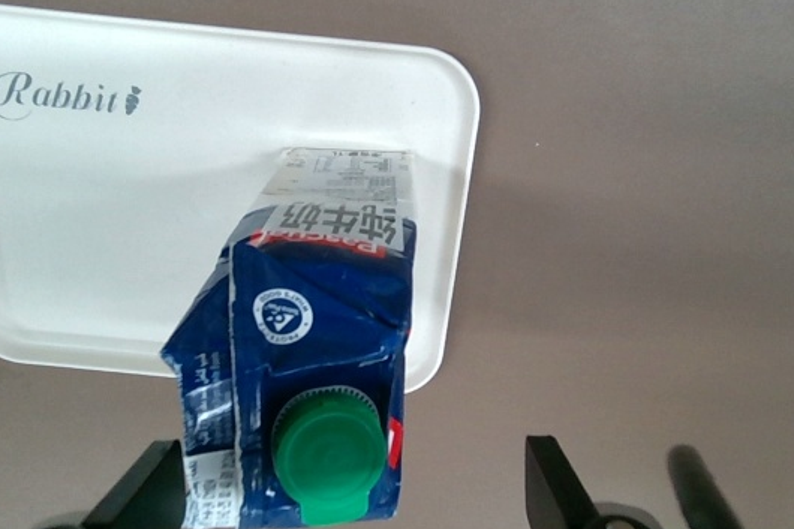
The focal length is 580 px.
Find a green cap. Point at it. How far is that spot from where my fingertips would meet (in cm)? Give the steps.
Where the fingertips would meet: pixel (355, 447), depth ≈ 16.4 cm
Green cap: pixel (327, 436), depth ≈ 15.1 cm
Forward = object depth − fingertip depth = 15.1 − 16.4 = -1.3 cm
Right of the fingertips ≈ -0.6 cm
Down from the fingertips ≈ -0.7 cm
Straight-line distance = √(forward² + right² + down²) = √((-1.3)² + (-0.6)² + (-0.7)²) = 1.6 cm
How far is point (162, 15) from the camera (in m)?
0.309
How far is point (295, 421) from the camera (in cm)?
15.0
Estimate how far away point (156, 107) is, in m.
0.322
